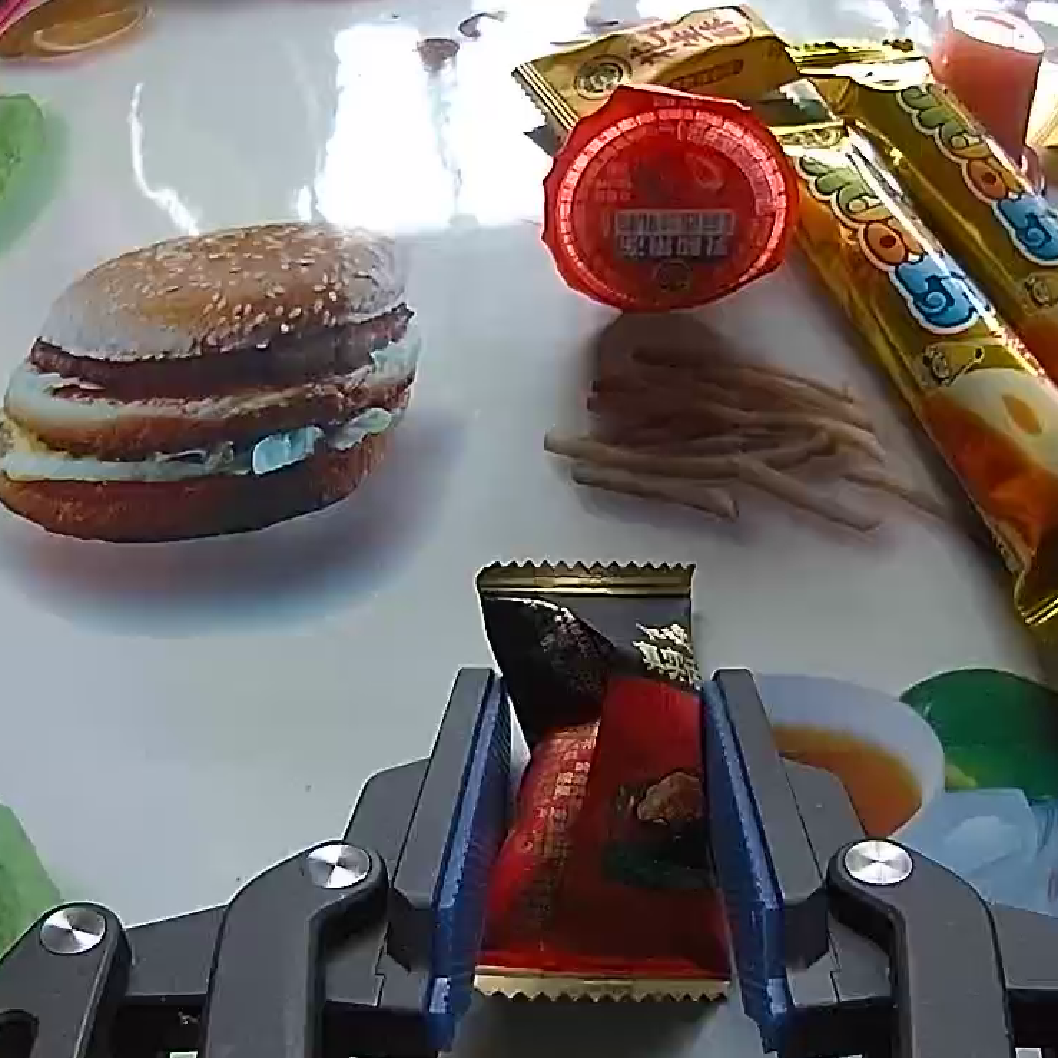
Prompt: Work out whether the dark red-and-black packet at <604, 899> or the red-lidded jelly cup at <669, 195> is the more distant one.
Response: red-lidded jelly cup

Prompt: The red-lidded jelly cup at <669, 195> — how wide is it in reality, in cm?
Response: 4.6

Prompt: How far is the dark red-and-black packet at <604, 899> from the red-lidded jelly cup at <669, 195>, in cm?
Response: 11.8

